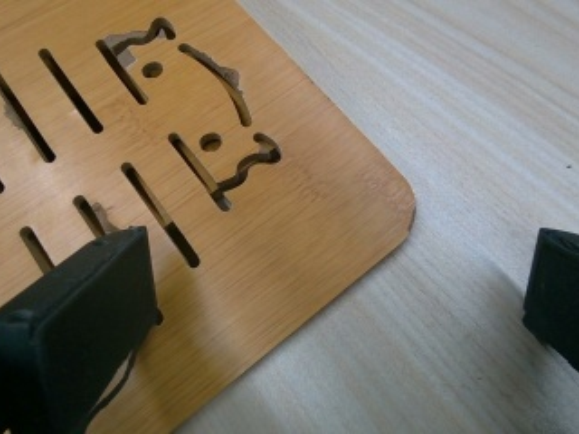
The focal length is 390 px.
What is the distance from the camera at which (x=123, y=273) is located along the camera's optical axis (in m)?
0.072

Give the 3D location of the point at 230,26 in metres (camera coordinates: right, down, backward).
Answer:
(-0.019, -0.061, -0.126)

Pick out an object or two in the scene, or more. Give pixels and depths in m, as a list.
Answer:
- top board (196,136): 0.114 m

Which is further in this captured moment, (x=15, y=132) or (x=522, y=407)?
(x=15, y=132)

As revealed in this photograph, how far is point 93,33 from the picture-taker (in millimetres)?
126

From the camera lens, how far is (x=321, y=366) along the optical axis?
0.096 meters

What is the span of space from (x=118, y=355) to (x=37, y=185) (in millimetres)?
64

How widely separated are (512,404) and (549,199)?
5.6 centimetres

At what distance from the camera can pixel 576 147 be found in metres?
0.113

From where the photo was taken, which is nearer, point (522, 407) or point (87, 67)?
point (522, 407)

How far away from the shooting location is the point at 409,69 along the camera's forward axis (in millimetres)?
134

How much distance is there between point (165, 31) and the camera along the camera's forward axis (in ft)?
0.421

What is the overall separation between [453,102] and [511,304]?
0.218ft

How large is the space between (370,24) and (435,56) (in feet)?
0.093

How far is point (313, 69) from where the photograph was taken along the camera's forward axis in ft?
0.455

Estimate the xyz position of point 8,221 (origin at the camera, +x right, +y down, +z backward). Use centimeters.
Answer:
(-7.5, 0.1, -10.8)

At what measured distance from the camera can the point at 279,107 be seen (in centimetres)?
11.6
